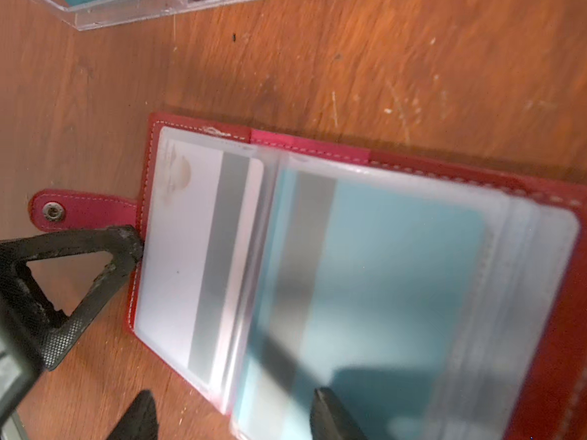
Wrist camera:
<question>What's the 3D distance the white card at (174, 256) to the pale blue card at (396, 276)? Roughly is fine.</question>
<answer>They're about 0.09 m apart.</answer>
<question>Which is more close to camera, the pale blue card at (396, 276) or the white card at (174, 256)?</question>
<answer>The pale blue card is in front.</answer>
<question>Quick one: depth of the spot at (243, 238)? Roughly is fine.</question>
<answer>The depth is 0.12 m.</answer>
